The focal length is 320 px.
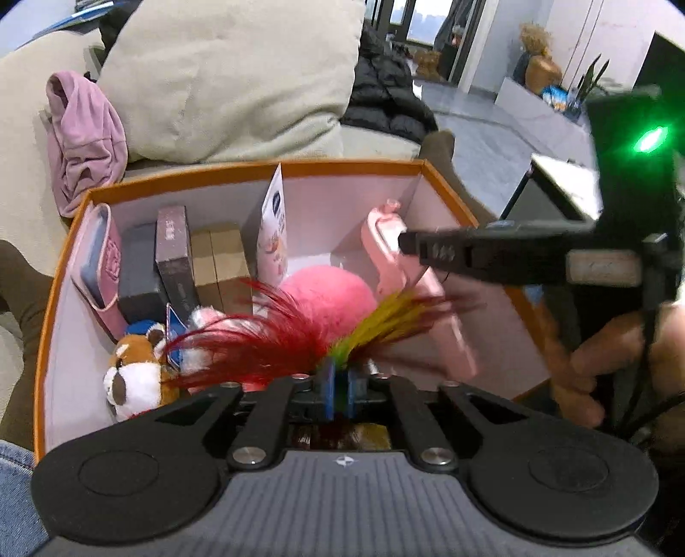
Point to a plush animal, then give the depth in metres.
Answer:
[132,377], 0.158 metres

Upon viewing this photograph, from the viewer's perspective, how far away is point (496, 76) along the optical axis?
2.052 metres

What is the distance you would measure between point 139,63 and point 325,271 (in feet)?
1.426

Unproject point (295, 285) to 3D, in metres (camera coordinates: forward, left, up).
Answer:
(0.221, 0.032, 0.003)

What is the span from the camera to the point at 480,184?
1.327 meters

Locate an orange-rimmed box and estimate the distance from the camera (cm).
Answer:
(351, 165), 25.5 cm

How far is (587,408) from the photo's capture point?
11.2cm

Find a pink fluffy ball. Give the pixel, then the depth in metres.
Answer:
(329, 291), 0.220 metres

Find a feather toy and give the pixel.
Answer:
[274, 338]

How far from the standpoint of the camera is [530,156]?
1686mm

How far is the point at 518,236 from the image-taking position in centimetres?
11.3

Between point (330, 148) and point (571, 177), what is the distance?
0.675m

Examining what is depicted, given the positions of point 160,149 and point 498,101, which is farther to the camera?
point 498,101

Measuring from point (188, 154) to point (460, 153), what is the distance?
148.2 cm

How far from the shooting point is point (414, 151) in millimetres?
510

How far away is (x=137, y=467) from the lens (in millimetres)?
48

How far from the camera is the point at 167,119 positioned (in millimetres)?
342

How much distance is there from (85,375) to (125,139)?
34.0 centimetres

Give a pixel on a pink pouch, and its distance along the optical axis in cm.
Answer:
(96, 261), 17.0 cm

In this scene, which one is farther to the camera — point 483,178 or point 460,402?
point 483,178

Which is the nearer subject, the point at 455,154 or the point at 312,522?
the point at 312,522

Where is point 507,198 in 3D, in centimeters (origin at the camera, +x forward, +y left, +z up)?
(130.0, -76.0, 42.4)
